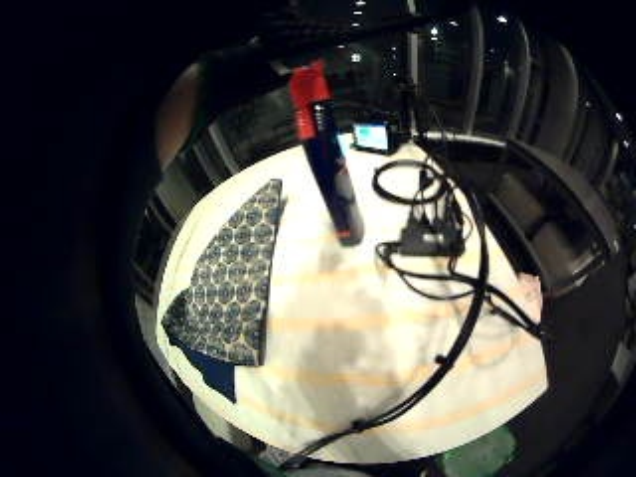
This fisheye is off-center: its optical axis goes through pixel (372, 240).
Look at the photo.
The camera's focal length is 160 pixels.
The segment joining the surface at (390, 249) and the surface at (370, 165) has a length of 256 millimeters.
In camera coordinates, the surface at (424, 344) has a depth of 149 millimeters.
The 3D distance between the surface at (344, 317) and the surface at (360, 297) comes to 31 millimeters.
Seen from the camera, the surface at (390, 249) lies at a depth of 220 millimeters.
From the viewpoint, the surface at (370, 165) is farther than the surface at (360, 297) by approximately 188 millimeters.
